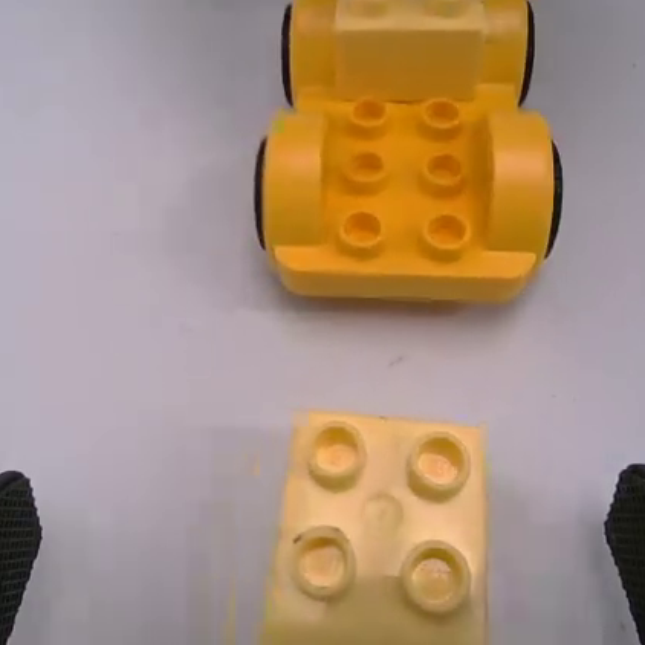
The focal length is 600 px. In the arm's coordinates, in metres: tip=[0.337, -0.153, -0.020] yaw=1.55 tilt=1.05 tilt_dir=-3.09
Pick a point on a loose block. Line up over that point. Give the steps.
Loose block: pixel (381, 532)
Spot straight below the gripper: (324, 502)
Offset right in the image ≈ 0.009 m
Offset up in the image ≈ -0.005 m
Image right, in the arm's axes = (cos(yaw), sin(yaw)) = (cos(1.55), sin(1.55)) = (0.021, 1.000)
Image up, in the arm's axes = (-sin(yaw), cos(yaw)) = (-1.000, 0.021)
Move = offset right × image right + offset up × image up = 0.009 × (0.021, 1.000) + (-0.005) × (-1.000, 0.021) = (0.005, 0.009) m
New position = tip + move = (0.337, -0.153) + (0.005, 0.009) = (0.342, -0.144) m
Length of the move = √(0.005² + 0.009²) = 0.010 m
Already lined up (within 0.02 m)? 0.010 < 0.02, so yes
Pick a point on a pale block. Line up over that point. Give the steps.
Pale block: pixel (407, 42)
Spot straight below the gripper: (324, 502)
Offset right in the image ≈ 0.022 m
Offset up in the image ≈ 0.090 m
Image right, in the arm's axes = (cos(yaw), sin(yaw)) = (cos(1.55), sin(1.55)) = (0.021, 1.000)
Image up, in the arm's axes = (-sin(yaw), cos(yaw)) = (-1.000, 0.021)
Move = offset right × image right + offset up × image up = 0.022 × (0.021, 1.000) + 0.090 × (-1.000, 0.021) = (-0.090, 0.024) m
New position = tip + move = (0.337, -0.153) + (-0.090, 0.024) = (0.247, -0.129) m
Length of the move = √((-0.090)² + 0.024²) = 0.093 m
Already lined up (within 0.02 m)? 0.093 ≥ 0.02, so no
